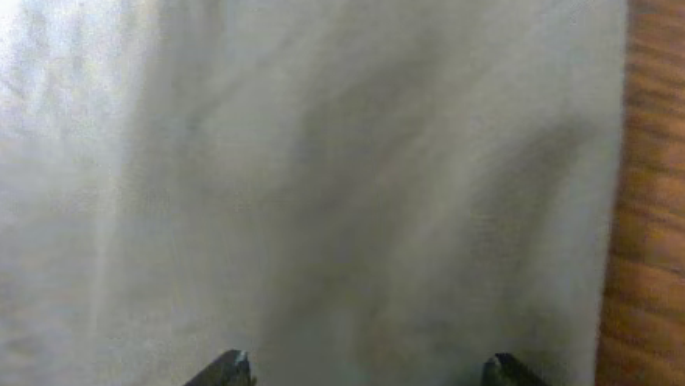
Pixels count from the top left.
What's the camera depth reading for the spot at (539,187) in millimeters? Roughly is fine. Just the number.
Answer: 100
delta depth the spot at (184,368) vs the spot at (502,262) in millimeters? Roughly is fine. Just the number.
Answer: 27
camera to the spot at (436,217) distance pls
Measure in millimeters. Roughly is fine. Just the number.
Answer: 107
